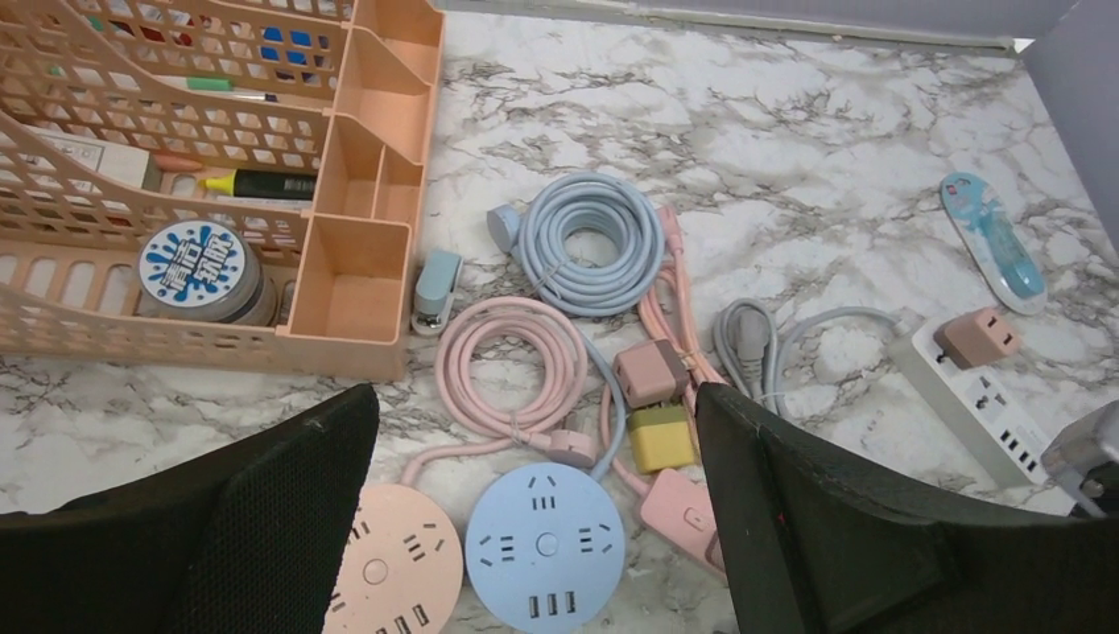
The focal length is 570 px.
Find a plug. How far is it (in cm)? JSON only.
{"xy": [977, 337], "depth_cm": 46.7}
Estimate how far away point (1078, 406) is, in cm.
54.9
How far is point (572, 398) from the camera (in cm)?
41.9
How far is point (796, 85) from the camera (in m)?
0.622
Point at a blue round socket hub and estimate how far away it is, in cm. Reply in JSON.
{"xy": [545, 534], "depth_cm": 38.0}
